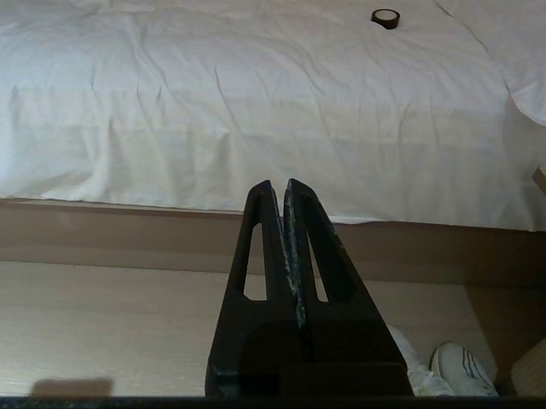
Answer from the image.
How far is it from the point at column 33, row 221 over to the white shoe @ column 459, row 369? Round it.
Approximately 103 centimetres
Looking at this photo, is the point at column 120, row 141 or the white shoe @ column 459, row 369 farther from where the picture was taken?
The white shoe @ column 459, row 369
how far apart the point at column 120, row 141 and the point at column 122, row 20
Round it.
Approximately 26 centimetres
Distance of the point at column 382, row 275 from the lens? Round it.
Approximately 100 centimetres
